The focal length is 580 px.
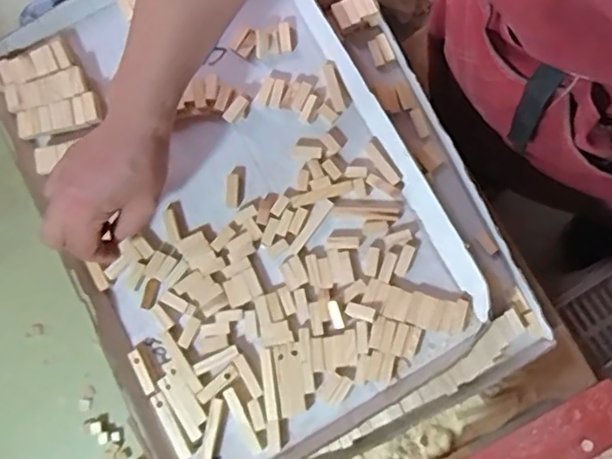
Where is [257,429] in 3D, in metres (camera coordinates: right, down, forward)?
(-0.040, 0.169, 0.523)

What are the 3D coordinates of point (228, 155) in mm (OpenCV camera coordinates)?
(-73, -72, 558)

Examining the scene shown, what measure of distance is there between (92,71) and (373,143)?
0.280 m

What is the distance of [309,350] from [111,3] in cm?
38.4

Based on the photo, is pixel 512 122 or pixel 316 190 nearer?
pixel 512 122

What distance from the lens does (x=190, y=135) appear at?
1.807 ft

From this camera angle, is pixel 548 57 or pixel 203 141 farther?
pixel 203 141

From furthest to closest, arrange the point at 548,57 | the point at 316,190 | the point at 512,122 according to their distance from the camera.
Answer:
1. the point at 316,190
2. the point at 512,122
3. the point at 548,57

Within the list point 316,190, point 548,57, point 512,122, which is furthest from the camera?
point 316,190

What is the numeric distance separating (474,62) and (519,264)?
191 mm

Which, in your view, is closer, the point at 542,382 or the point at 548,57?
the point at 548,57

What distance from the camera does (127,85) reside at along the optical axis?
1.432 ft

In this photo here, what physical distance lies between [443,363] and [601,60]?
31.5 cm

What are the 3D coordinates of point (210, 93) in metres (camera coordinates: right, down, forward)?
(-0.088, -0.127, 0.538)

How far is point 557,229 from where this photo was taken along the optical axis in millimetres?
1232

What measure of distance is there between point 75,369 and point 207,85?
30.5 centimetres

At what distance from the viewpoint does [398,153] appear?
1.758ft

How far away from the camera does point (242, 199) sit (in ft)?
1.818

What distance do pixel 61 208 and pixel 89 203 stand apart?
29 millimetres

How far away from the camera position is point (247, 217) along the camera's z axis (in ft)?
1.791

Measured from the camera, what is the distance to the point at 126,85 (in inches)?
17.17

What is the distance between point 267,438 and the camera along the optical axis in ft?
1.718

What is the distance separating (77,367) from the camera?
60.2cm
